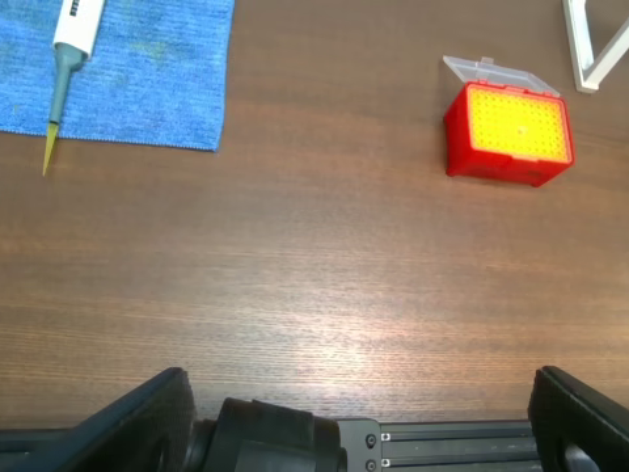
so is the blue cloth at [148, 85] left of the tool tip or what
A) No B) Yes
B
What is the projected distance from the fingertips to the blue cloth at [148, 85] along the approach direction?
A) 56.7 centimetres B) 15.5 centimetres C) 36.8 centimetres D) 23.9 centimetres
C
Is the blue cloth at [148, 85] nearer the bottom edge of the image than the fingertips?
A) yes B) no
B
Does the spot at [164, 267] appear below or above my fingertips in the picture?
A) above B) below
A
